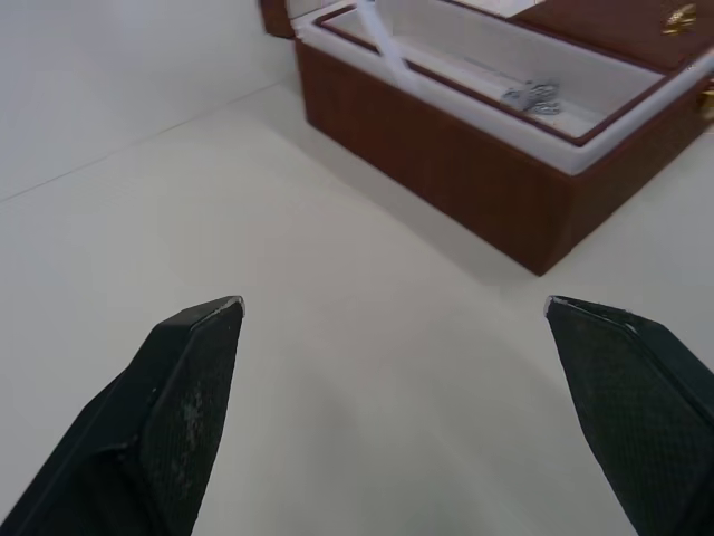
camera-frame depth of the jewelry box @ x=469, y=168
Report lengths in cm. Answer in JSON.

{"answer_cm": 17.7}

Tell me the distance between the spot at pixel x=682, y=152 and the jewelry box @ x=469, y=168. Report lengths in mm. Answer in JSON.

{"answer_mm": 125}

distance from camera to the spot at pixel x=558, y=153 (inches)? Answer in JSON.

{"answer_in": 5.7}

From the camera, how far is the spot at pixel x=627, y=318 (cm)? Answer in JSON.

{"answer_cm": 7.6}

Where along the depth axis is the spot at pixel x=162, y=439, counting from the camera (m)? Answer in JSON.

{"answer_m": 0.060}

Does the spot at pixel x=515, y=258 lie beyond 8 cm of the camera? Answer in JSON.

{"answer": true}

